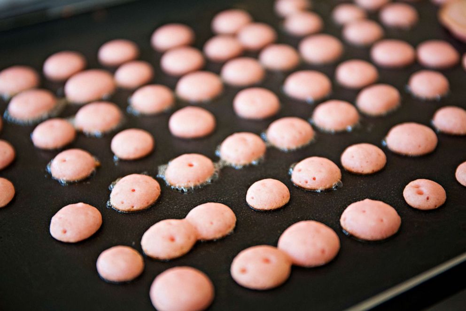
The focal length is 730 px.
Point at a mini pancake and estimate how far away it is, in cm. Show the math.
Location: (309, 243)
Endpoints: (278, 240), (339, 246)
Size in pixels = sqrt((339 - 278)^2 + (246 - 240)^2) = 61 px
True size: about 4.5 cm
Depth = focal length * true size / size in pixels = 730 * 4.5 / 61 = 53.9 cm
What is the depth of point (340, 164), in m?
0.618
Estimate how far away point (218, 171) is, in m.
0.619
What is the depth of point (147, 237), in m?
0.550
